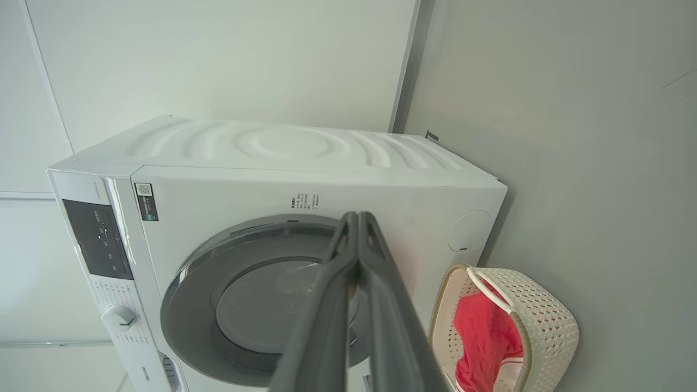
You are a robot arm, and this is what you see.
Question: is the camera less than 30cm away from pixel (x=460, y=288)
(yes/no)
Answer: No.

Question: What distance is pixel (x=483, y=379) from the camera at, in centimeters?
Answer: 43cm.

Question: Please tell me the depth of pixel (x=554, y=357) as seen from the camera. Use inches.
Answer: 13in.

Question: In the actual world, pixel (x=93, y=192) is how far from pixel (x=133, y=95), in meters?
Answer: 0.56m.

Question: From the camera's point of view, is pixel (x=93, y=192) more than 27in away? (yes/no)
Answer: No.

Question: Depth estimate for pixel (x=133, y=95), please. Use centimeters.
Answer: 71cm.

